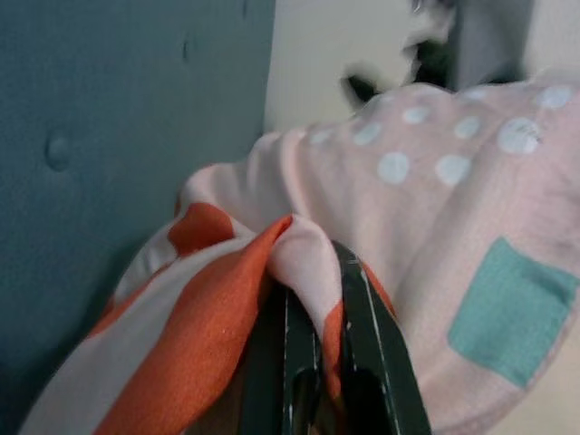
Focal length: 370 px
The spot at pixel column 207, row 265 and the spot at pixel column 356, row 316: which one is nearer to the camera?
Answer: The spot at pixel column 356, row 316 is closer.
Estimate the camera's range to the spot at pixel column 288, row 318. In cm, please.
Answer: I'd say 6.9 centimeters.
From the spot at pixel column 323, row 291, how far is the spot at pixel column 343, row 382 in cm?
Answer: Best guess: 1.7 centimeters.
How far back from the lens is the spot at pixel column 323, row 291 in cm?
Answer: Approximately 7.0 centimeters.
quick q: the spot at pixel column 174, row 316 farther from cam than the spot at pixel column 198, row 59? Yes or no?
Answer: No
Looking at this photo, what's the depth of the spot at pixel column 343, row 382 in cm?
Answer: Estimated at 6.8 centimeters.
